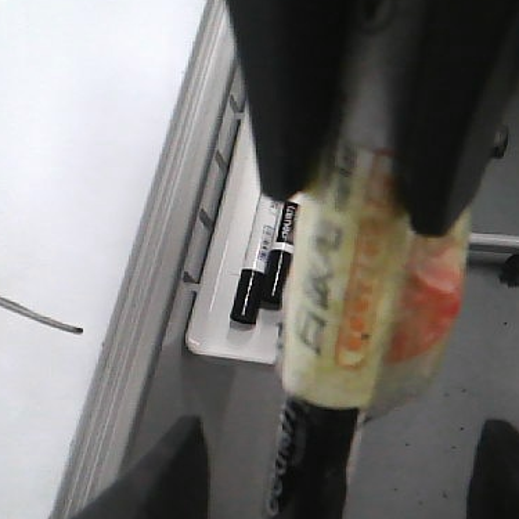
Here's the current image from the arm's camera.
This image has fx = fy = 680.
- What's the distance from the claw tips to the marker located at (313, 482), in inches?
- 0.3 inches.
